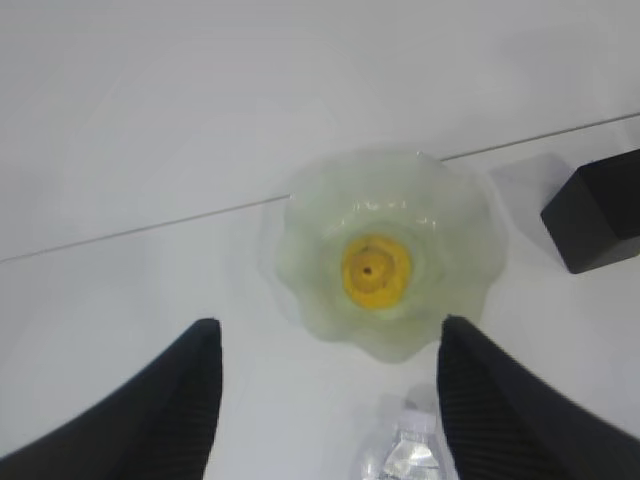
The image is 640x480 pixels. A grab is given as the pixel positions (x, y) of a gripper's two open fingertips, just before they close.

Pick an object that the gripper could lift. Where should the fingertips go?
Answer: [[410, 449], [417, 399]]

